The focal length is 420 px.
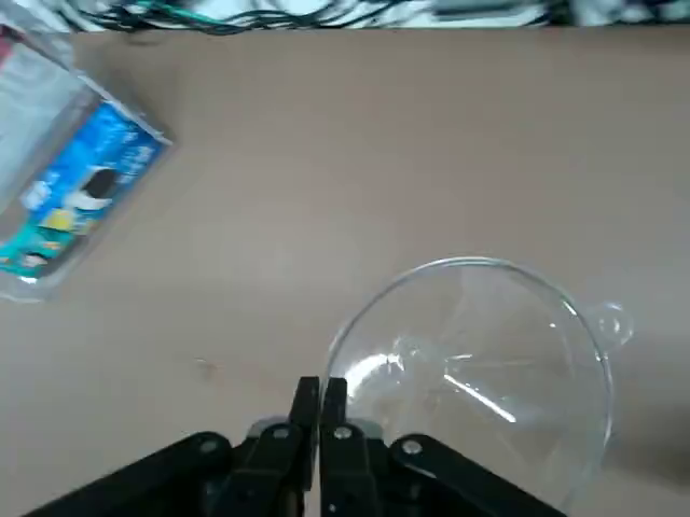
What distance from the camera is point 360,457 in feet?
0.32

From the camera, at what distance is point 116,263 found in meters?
0.58

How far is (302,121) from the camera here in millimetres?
525

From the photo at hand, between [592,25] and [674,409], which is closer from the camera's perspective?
[674,409]

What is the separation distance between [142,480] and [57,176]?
22.50 inches

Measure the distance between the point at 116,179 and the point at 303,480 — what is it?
558mm

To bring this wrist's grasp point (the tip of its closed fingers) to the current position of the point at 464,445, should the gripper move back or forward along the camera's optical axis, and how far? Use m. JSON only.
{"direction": "forward", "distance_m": 0.031}

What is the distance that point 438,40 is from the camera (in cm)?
49.1

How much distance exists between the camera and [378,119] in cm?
50.1

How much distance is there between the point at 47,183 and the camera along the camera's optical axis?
53.3 centimetres

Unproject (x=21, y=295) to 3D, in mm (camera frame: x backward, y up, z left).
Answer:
(-614, -46, 482)

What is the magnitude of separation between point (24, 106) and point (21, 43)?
0.234 ft

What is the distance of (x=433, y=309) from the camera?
0.616 ft

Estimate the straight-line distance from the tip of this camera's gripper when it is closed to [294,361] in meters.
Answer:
0.36

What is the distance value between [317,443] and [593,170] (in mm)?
439

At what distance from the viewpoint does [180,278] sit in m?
0.55

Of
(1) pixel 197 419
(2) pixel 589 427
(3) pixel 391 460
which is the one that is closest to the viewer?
(3) pixel 391 460

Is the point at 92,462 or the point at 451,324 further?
the point at 92,462

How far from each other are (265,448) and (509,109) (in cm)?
46.8

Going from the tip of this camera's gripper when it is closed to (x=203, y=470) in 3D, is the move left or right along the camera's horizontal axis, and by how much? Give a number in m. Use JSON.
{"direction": "left", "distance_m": 0.026}

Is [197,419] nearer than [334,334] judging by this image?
No

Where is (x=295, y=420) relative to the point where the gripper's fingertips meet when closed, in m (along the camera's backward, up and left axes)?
(0.037, 0.006, 0.006)

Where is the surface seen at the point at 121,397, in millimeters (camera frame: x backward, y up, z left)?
(-559, -180, 304)

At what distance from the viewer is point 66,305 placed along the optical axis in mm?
593

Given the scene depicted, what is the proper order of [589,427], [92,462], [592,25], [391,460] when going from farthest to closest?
[92,462] → [592,25] → [589,427] → [391,460]

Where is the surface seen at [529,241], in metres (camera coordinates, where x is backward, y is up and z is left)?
(-0.448, 0.024, -0.196)

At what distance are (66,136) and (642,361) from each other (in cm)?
71.3
